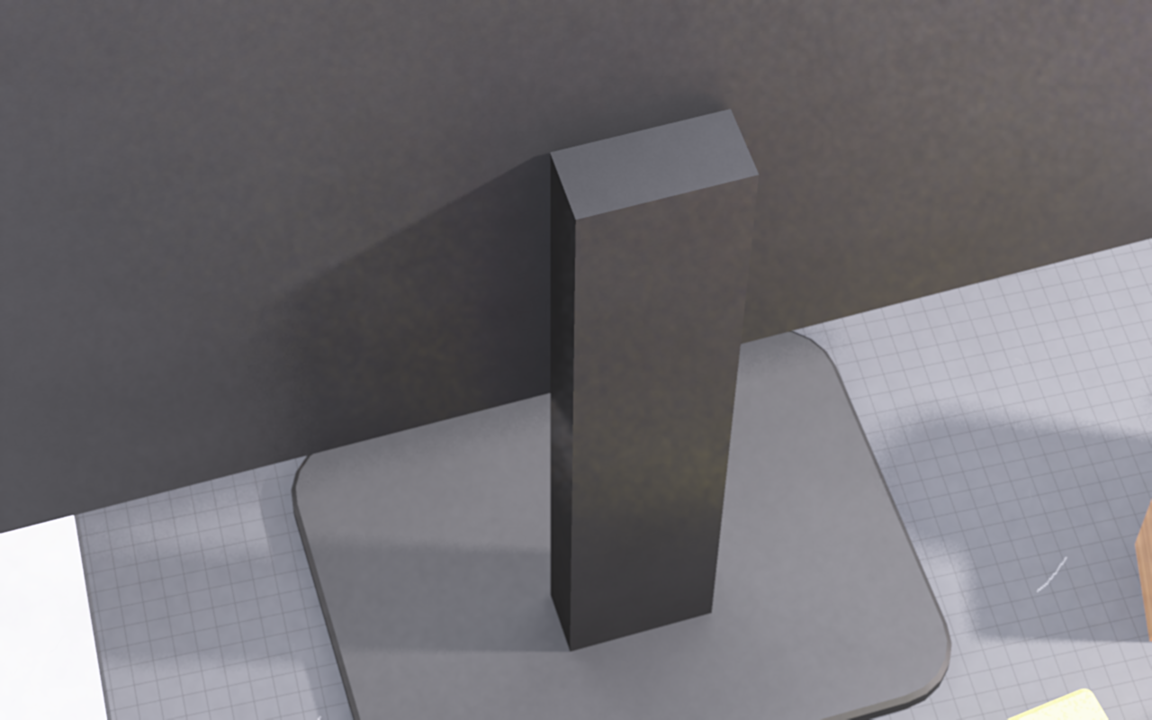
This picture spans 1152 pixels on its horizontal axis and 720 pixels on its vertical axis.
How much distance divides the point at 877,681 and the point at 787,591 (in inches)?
1.90

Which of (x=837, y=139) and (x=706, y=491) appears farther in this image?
(x=706, y=491)

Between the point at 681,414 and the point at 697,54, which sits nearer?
the point at 697,54

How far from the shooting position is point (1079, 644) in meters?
1.006

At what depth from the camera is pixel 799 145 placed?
32.12 inches

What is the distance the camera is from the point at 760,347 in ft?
3.494

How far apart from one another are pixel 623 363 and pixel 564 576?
5.66 inches

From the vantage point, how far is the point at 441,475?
1.032 metres

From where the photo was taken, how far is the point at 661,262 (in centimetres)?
79.7

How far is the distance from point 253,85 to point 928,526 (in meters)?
0.410

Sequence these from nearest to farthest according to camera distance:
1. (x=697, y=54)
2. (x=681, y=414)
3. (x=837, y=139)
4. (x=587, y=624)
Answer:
(x=697, y=54) < (x=837, y=139) < (x=681, y=414) < (x=587, y=624)

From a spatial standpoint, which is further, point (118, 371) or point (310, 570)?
point (310, 570)

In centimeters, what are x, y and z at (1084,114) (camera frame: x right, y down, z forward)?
(16.0, -7.7, 85.0)

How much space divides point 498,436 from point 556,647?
0.306 feet

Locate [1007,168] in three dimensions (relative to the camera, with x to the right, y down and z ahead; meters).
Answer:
(0.138, -0.061, 0.862)

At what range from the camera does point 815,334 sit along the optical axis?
3.546ft

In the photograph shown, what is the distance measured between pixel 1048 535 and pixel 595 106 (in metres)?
0.345

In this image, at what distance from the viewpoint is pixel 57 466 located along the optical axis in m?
0.837

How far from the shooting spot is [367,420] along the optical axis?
870 mm

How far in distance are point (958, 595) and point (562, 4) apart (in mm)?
374

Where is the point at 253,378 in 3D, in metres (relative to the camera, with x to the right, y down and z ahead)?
(-0.099, 0.006, 0.830)

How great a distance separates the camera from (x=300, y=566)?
1.021 meters

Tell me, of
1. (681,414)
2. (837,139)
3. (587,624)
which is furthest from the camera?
(587,624)
